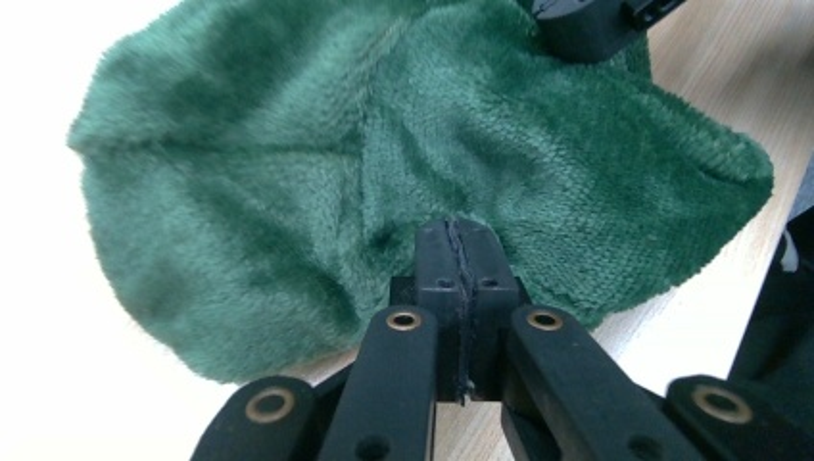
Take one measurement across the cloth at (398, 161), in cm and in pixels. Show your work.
Real size ≈ 15.9 cm
Edges: (88, 211), (698, 114)
Size in pixels = √((698 - 88)² + (211 - 114)²) = 618 px
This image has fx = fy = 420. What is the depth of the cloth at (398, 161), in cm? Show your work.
Depth = focal length · real size / size in pixels = 420 · 15.9 / 618 = 10.8 cm
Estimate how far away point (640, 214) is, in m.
0.111
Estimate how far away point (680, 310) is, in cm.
14.3
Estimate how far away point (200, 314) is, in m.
0.104
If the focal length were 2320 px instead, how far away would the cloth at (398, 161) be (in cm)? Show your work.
Depth = focal length · real size / size in pixels = 2320 · 15.9 / 618 = 59.7 cm
